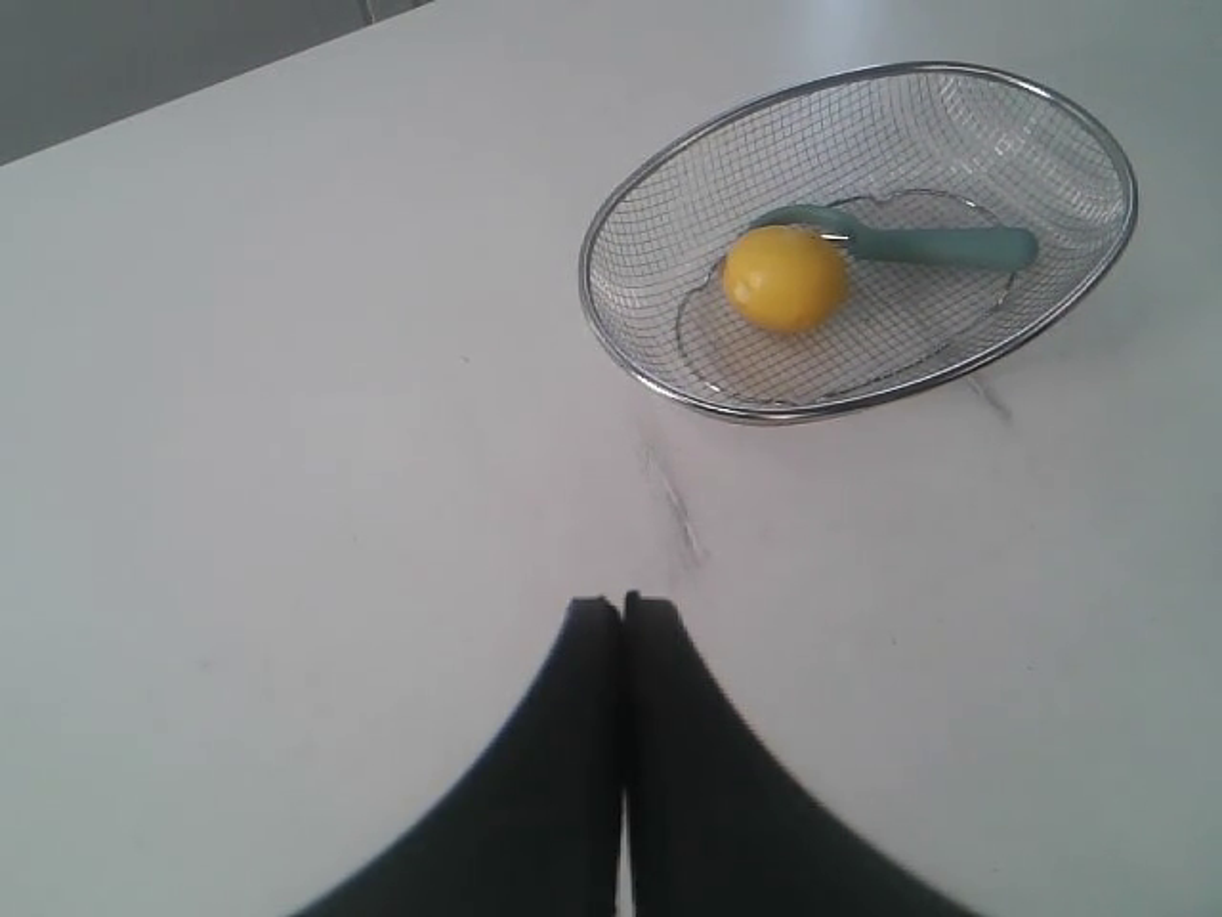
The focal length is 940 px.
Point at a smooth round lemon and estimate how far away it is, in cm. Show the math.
Position in the image: (783, 276)
Edge pixels: (722, 278), (846, 278)
Span in pixels = 846 − 722 = 124 px
Physical span ≈ 6.4 cm
Distance from the camera = focal length × physical span ÷ span in pixels = 940 × 6.4 ÷ 124 = 48.5 cm
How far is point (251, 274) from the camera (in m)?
0.596
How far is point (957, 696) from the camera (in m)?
0.406
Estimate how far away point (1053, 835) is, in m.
0.371
